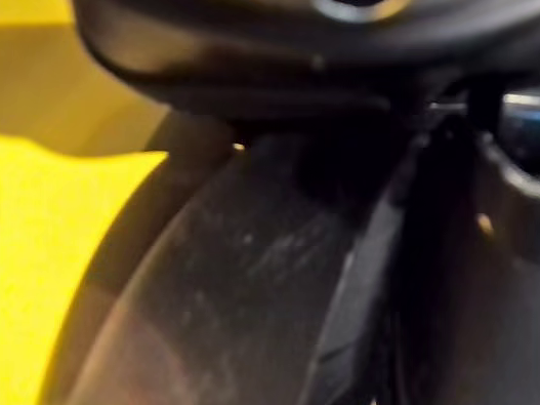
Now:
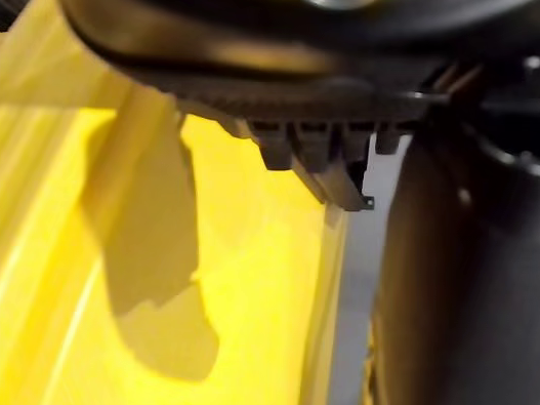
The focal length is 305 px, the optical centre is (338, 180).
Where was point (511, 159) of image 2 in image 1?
on the gripper
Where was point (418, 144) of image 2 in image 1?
on the gripper
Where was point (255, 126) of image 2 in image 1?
on the gripper
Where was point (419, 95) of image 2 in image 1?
on the gripper
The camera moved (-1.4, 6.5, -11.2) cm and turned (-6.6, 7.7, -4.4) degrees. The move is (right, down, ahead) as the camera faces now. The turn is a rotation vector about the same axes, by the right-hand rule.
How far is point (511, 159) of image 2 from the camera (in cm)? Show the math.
Same point in image 1: it moves with the camera, so can't triangulate
Estimated depth ≈ 4.5 cm
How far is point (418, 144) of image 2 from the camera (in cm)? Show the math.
Same point in image 1: it moves with the camera, so can't triangulate
Estimated depth ≈ 6.6 cm
